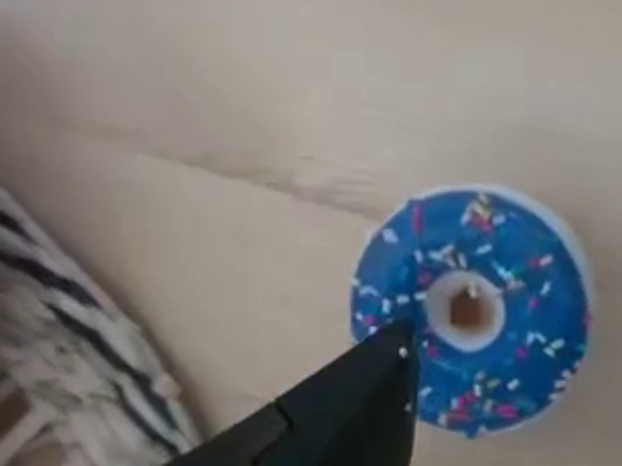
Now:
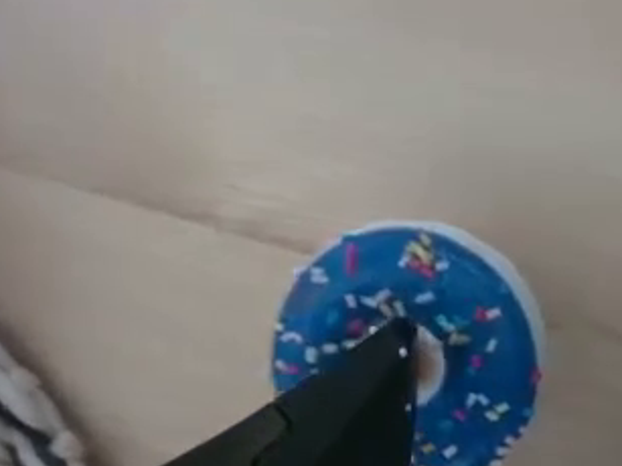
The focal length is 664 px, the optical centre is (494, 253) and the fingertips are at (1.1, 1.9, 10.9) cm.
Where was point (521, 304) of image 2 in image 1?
[571, 254]
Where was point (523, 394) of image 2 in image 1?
[576, 331]
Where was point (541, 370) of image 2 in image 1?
[591, 313]
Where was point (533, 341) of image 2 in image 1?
[583, 286]
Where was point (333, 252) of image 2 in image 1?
[402, 214]
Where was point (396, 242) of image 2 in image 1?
[458, 202]
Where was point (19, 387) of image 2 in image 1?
[124, 334]
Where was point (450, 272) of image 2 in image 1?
[507, 226]
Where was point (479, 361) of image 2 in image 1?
[535, 303]
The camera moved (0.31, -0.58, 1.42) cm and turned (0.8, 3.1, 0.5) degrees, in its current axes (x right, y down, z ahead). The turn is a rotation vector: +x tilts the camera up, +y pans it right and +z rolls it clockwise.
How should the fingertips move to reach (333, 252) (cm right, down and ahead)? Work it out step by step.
Match in image 1: (402, 214)
Lens distortion: small
With the camera's turn undone = (402, 214) rotated by (-0.8, -3.1, -0.5) degrees = (365, 224)
Shift in x = 365 - 333 = 32 px
Pixels from centre = 365 - 494 = -129 px
Depth = (focal length * move right - pixels from centre * move ahead) / shift = (664 * 0.31 - (-129) * 1.42) / 32 = (205.84 - (-183.18)) / 32 = 389.02 / 32 = 12.2 cm
Right of the camera = (x - centre x) * depth / focal length = (333 - 494) * 12.2 / 664 = -3.0 cm
Down from the camera = (y - centre y) * depth / focal length = (252 - 253) * 12.2 / 664 = 0.0 cm
From the fingertips = (right, down, depth) - fingertips = (-3.0, 0.0, 12.2) - (1.1, 1.9, 10.9) = (-4.1, -1.9, 1.3) cm
Between the fingers? no
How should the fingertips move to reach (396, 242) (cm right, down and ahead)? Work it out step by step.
Match in image 1: (458, 202)
Lens distortion: small
With the camera's turn undone = (458, 202) rotated by (-0.8, -3.1, -0.5) degrees = (421, 212)
Shift in y = 212 - 242 = -30 px
Pixels from centre = 212 - 253 = -41 px
Depth = (focal length * move down - pixels from centre * move ahead) / shift = (664 * (-0.58) - (-41) * 1.42) / (-30) = (-385.12 - (-58.22)) / (-30) = -326.9 / (-30) = 10.9 cm
Right of the camera = (x - centre x) * depth / focal length = (396 - 494) * 10.9 / 664 = -1.6 cm
Down from the camera = (y - centre y) * depth / focal length = (242 - 253) * 10.9 / 664 = -0.2 cm
From the fingertips = (right, down, depth) - fingertips = (-1.6, -0.2, 10.9) - (1.1, 1.9, 10.9) = (-2.7, -2.1, 0.0) cm
Between the fingers? no
